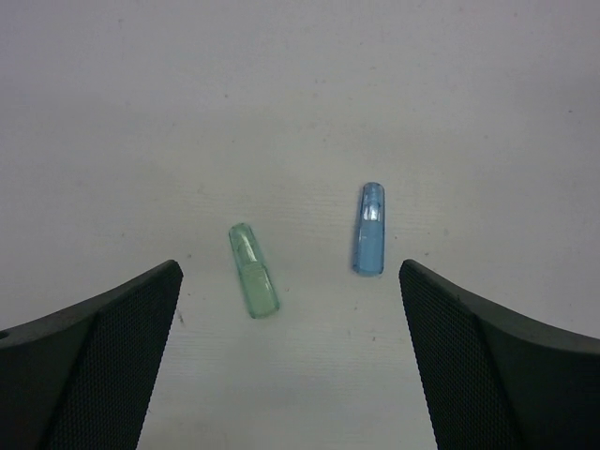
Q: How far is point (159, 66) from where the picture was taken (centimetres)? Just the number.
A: 34.2
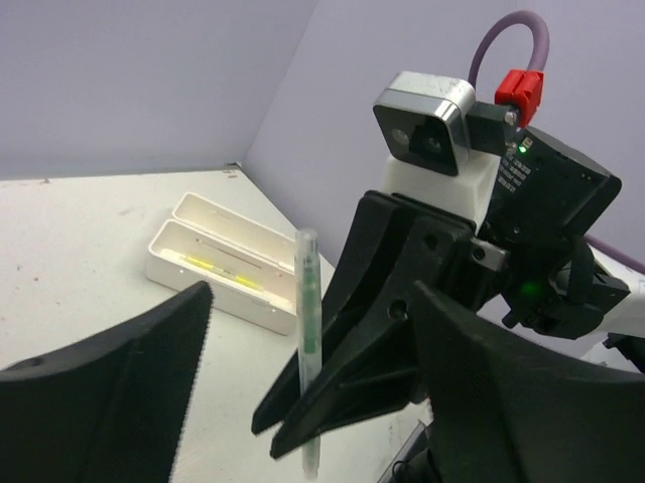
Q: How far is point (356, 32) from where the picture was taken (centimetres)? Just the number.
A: 82.2
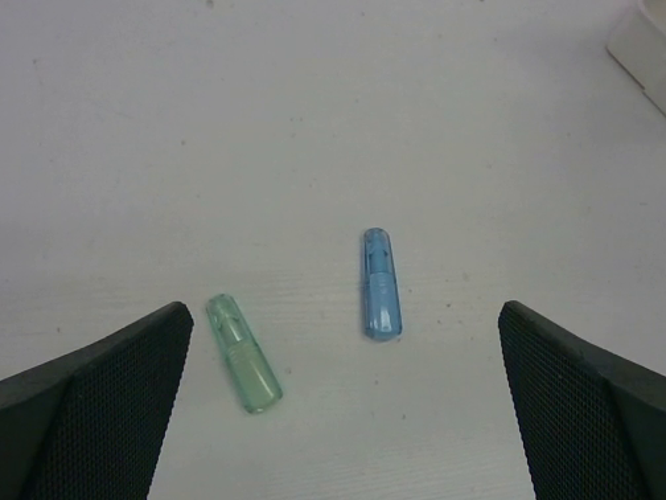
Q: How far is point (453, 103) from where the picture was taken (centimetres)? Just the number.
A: 45.8
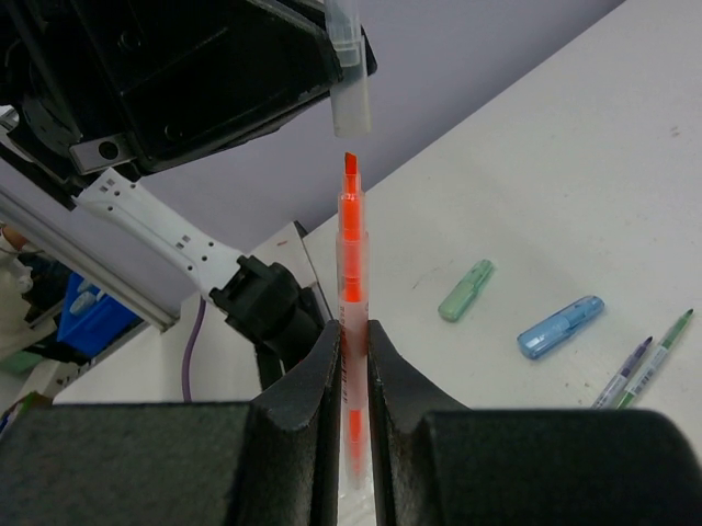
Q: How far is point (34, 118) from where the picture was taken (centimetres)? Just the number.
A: 20.9
